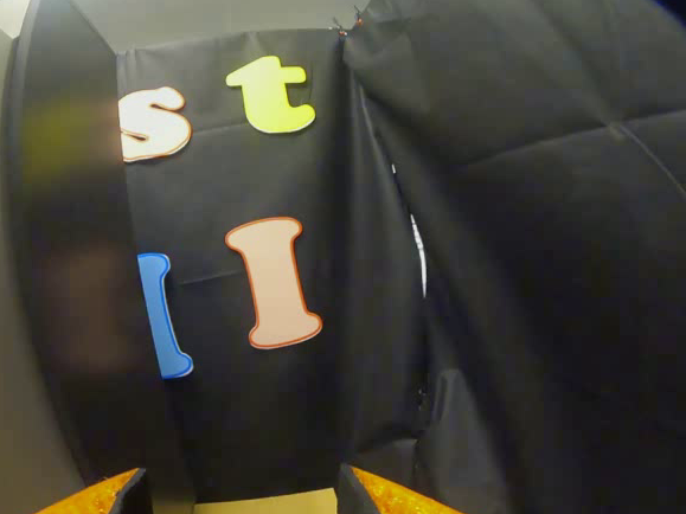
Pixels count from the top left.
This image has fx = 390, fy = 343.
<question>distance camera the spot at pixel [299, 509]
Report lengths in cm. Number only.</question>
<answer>62.3</answer>
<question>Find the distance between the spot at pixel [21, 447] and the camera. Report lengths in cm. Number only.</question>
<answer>17.2</answer>
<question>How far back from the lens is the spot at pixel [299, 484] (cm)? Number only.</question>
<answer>78.6</answer>
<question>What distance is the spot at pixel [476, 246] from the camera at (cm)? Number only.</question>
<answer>67.2</answer>
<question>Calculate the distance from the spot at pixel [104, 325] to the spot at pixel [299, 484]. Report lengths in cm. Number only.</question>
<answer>72.3</answer>
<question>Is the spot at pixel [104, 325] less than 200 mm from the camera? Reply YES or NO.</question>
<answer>NO</answer>
